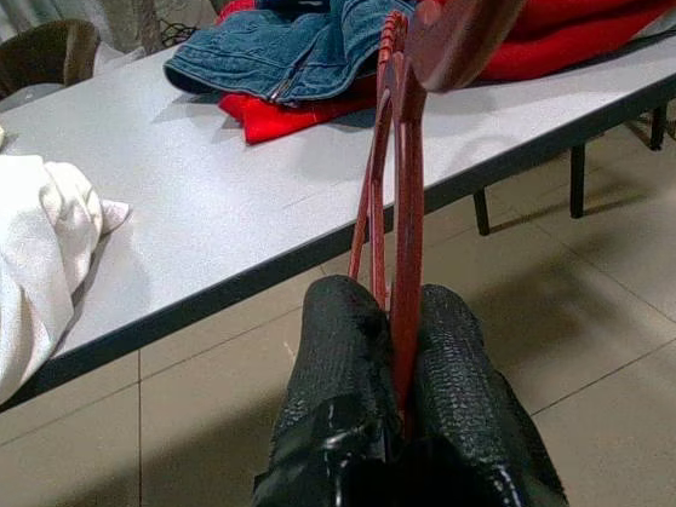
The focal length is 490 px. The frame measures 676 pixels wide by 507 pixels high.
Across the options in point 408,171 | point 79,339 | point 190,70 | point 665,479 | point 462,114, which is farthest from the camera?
point 665,479

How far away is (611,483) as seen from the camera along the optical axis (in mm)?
746

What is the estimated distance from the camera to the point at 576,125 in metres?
0.26

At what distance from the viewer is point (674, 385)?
0.83 meters

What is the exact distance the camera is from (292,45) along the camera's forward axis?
38.2 centimetres

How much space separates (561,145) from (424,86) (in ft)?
0.75

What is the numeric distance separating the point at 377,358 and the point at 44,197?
228 mm

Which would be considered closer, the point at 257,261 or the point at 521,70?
the point at 257,261

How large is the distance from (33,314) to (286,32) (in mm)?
294

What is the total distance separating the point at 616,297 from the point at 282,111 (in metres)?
0.92

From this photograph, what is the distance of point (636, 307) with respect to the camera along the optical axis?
37.94 inches

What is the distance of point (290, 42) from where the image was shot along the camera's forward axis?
1.261 ft

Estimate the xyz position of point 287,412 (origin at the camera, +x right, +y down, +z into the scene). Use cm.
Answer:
(-0.6, 2.0, 6.0)

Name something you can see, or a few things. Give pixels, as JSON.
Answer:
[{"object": "red bar", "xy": [408, 215]}]

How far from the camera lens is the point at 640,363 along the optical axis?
2.875 feet

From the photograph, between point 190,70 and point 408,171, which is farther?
point 190,70

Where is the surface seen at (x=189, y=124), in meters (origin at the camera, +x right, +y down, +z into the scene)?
(-0.128, -0.111, 0.417)

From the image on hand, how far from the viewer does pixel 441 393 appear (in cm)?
6.2
